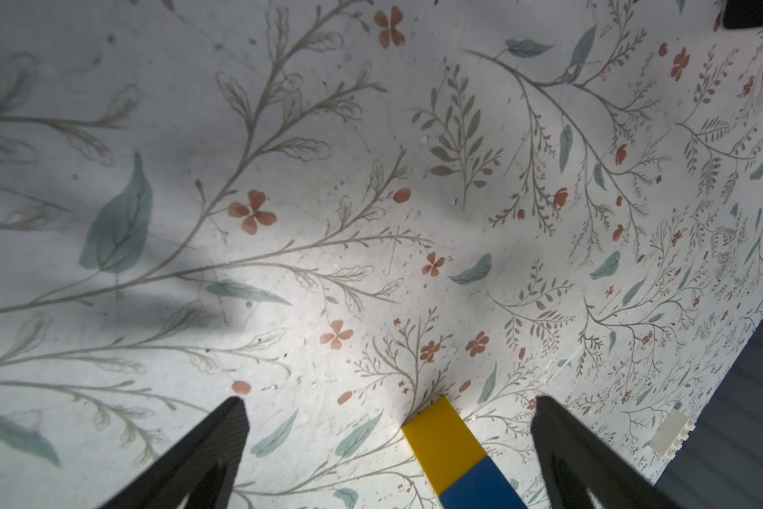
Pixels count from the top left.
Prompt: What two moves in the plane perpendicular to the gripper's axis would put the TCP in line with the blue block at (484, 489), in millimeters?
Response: right: 46 mm, down: 72 mm

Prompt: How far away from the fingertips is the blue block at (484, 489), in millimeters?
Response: 86 mm

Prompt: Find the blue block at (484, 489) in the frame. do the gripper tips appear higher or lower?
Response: higher

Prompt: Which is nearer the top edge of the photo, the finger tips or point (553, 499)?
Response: the finger tips

